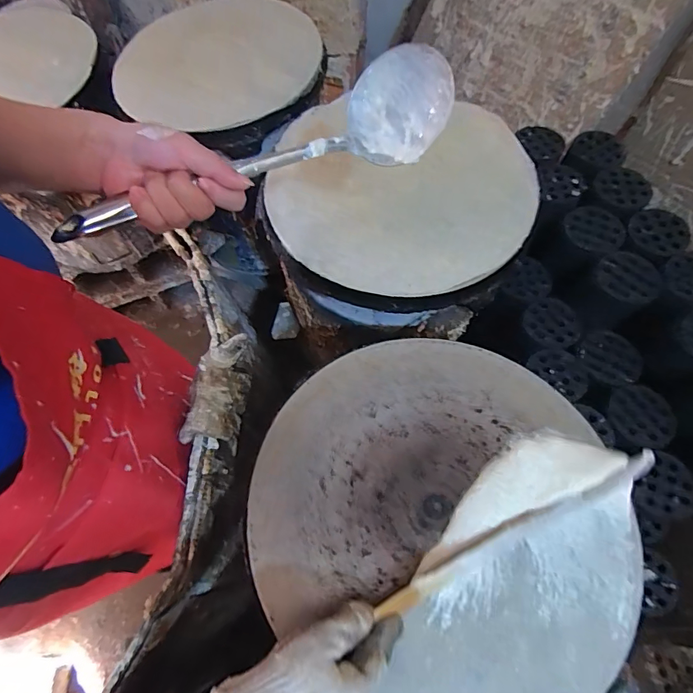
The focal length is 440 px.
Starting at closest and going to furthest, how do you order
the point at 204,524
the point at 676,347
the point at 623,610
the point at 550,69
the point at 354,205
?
the point at 623,610 < the point at 204,524 < the point at 354,205 < the point at 676,347 < the point at 550,69

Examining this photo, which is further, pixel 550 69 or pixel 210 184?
pixel 550 69

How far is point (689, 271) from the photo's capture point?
77.8 cm

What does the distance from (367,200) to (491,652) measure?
542 mm

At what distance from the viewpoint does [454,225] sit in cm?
61.0

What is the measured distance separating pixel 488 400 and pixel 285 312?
479 mm

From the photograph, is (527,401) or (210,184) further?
(527,401)

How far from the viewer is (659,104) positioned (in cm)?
102.6

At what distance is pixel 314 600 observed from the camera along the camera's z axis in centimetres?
42.8

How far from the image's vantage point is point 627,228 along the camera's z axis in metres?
0.805

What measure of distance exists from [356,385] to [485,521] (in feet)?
0.623

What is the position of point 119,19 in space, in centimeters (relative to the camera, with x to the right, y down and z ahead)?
(-86.6, -124.6, 155.6)

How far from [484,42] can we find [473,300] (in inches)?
37.01

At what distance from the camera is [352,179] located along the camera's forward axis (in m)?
0.639

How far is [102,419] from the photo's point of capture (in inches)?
15.97

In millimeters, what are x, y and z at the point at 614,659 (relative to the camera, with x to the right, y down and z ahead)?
(236, 277, 417)

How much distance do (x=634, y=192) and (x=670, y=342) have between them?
28.5cm

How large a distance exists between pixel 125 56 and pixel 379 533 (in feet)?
3.042

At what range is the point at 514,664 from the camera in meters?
0.409

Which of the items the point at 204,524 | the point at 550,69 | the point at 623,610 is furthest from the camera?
the point at 550,69

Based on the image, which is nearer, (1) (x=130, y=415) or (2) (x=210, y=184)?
(2) (x=210, y=184)

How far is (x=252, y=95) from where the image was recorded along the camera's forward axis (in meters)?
0.736

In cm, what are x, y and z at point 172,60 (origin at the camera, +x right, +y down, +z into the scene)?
(-32.4, -53.1, 76.9)
